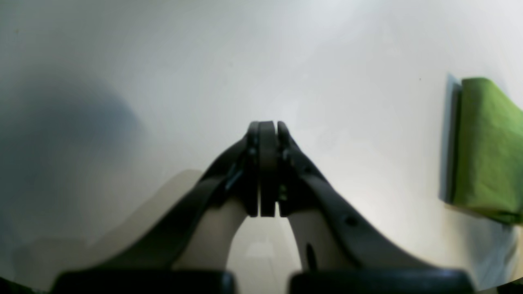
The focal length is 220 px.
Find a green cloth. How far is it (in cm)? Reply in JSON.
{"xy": [489, 163], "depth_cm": 25.8}
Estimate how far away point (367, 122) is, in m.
0.24
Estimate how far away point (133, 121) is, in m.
0.17
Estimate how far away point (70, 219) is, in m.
0.16
